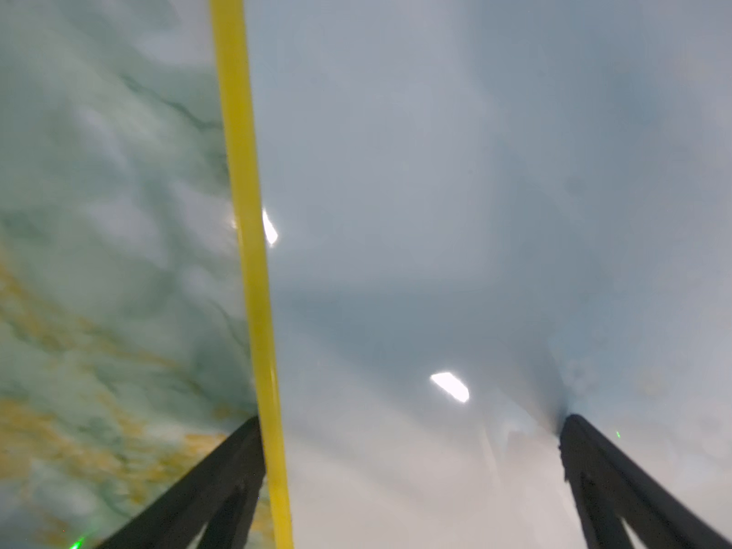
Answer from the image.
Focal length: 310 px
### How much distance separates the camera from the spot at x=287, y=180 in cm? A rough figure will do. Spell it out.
Seven centimetres.

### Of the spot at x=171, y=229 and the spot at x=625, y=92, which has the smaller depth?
The spot at x=625, y=92.

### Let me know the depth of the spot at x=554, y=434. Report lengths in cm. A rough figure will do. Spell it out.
Nine centimetres.

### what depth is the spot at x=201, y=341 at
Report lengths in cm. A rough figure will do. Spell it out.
Nine centimetres.

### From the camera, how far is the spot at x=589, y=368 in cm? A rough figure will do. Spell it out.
Eight centimetres.

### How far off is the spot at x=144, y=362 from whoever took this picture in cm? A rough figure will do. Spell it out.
Nine centimetres.

